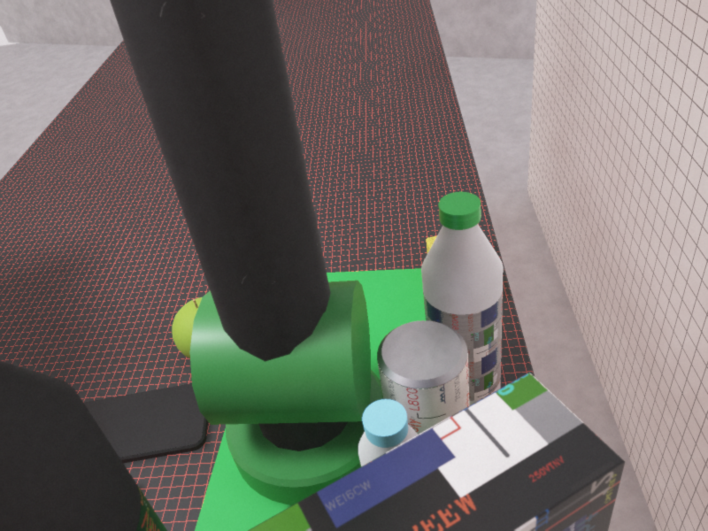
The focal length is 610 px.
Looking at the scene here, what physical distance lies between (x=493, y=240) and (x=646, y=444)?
0.82m

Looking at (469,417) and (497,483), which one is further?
(469,417)

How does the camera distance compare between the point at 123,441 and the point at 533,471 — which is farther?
the point at 123,441

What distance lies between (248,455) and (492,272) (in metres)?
0.24

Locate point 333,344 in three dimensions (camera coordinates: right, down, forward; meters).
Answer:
(-0.014, 0.055, 0.423)

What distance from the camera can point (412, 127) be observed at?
0.97 metres

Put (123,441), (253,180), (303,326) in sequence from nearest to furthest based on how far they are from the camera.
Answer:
1. (253,180)
2. (303,326)
3. (123,441)

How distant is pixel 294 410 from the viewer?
1.442 ft

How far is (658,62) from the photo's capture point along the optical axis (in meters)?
1.04

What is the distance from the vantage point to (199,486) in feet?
1.71

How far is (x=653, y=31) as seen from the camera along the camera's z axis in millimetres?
1049

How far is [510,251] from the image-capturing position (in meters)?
2.02

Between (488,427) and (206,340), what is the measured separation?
0.23 metres

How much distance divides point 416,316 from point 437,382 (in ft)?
0.74

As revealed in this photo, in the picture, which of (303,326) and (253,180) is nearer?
(253,180)

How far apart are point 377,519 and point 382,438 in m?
0.14

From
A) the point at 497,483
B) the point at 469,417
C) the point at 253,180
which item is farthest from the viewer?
the point at 253,180

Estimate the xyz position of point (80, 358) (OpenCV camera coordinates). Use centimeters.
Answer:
(-29.7, 10.1, 66.5)

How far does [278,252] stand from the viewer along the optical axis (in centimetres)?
38.2

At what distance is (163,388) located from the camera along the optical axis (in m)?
0.60

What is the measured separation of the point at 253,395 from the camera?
43.6 cm

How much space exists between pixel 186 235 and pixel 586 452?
65.4 centimetres

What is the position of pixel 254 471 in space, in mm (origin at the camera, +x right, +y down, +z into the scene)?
(-79, 163, 486)
